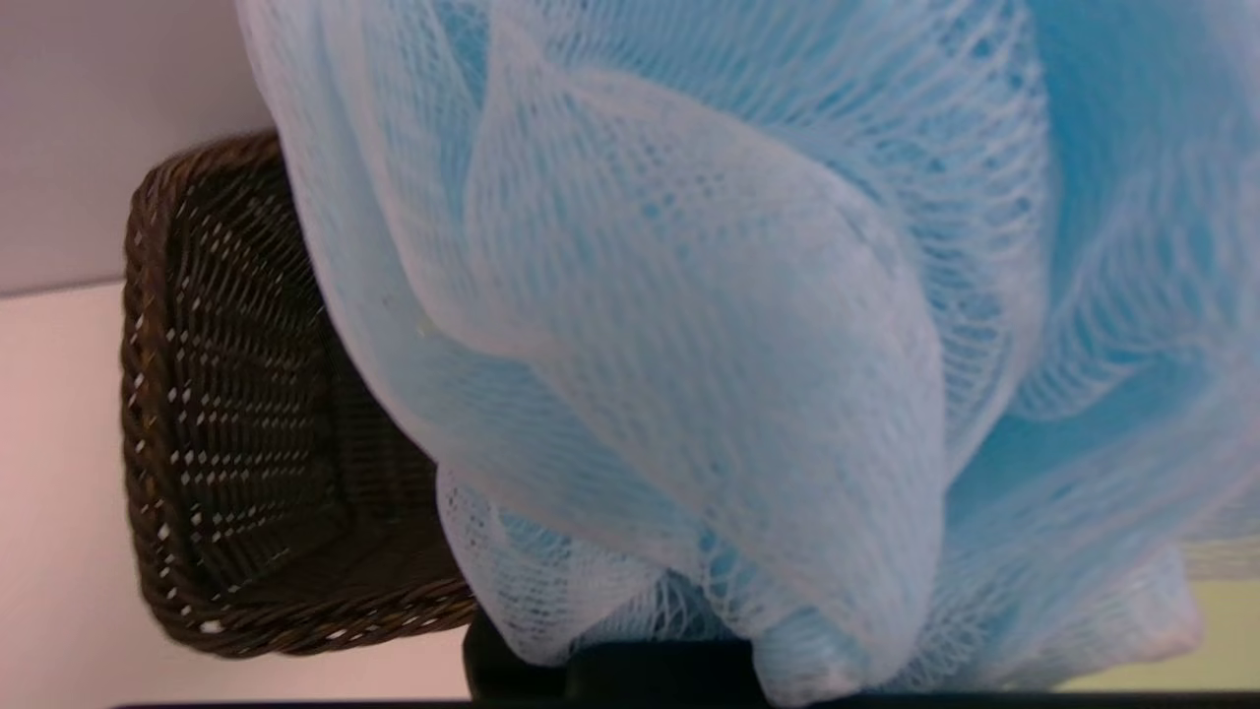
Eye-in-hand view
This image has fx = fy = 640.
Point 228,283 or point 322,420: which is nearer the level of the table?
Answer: It's point 322,420.
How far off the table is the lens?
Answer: It's 0.337 m up.
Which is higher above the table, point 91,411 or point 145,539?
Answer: It's point 145,539.
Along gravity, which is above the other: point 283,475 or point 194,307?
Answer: It's point 194,307.
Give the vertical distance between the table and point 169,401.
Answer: It's 0.104 m up.
